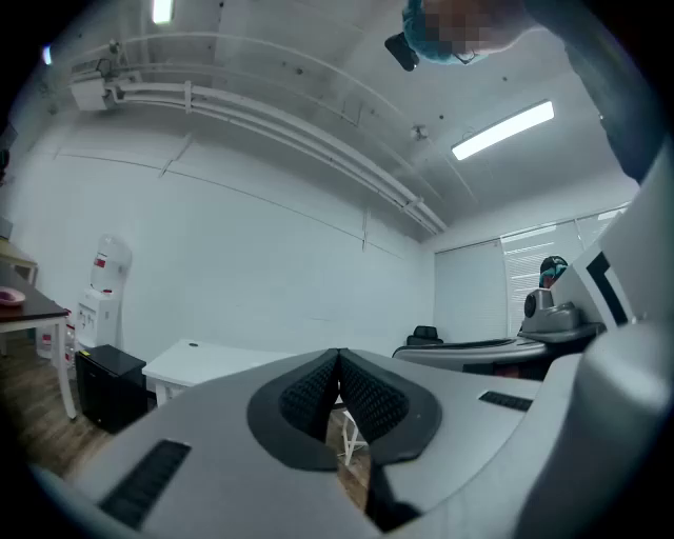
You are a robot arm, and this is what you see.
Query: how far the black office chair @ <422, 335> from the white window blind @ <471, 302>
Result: approximately 85.8cm
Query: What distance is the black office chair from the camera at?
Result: approximately 209.4cm
